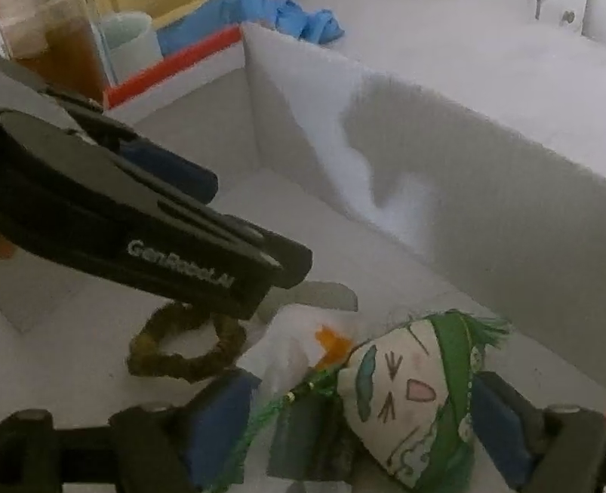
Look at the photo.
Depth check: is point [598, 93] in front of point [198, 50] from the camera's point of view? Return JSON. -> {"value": false}
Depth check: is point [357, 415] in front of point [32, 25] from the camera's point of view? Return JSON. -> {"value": true}
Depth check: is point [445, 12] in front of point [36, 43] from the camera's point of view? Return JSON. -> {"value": false}
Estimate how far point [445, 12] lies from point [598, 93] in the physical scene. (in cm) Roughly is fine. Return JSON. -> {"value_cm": 20}
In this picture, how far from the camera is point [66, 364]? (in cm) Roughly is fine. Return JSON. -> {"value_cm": 30}
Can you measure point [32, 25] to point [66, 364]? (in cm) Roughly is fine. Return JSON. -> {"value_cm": 19}
